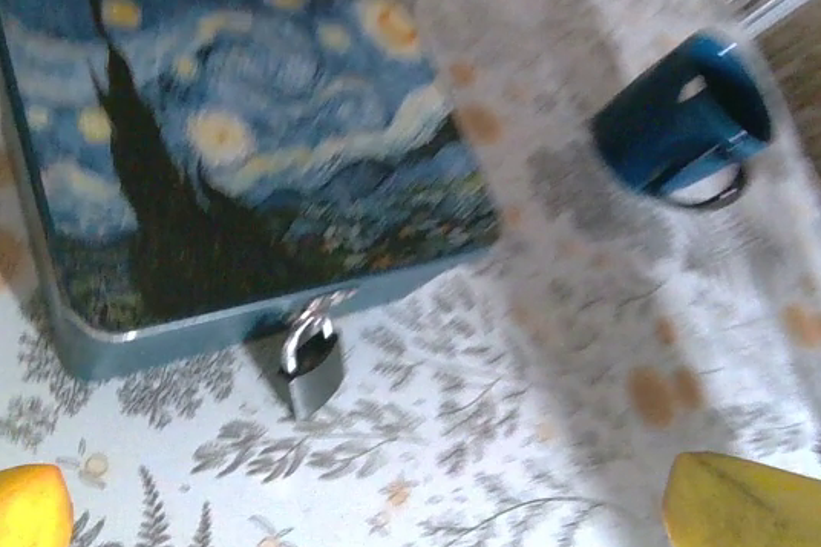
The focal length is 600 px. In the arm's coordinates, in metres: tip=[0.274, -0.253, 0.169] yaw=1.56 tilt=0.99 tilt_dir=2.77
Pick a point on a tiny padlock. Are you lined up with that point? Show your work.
Tiny padlock: pixel (310, 363)
Spot straight below the gripper: (162, 527)
Error right in the image ≈ 0.045 m
Error up in the image ≈ 0.060 m
Image right, in the arm's axes = (cos(yaw), sin(yaw)) = (cos(1.56), sin(1.56)) = (0.011, 1.000)
Image up, in the arm's axes = (-sin(yaw), cos(yaw)) = (-1.000, 0.011)
Move = error right × image right + error up × image up = 0.045 × (0.011, 1.000) + 0.060 × (-1.000, 0.011) = (-0.060, 0.046) m
Target = tip + move = (0.274, -0.253) + (-0.060, 0.046) = (0.214, -0.207) m
Distance to move = √((-0.060)² + 0.046²) = 0.076 m
Lined up (within 0.02 m)? 0.076 ≥ 0.02, so no
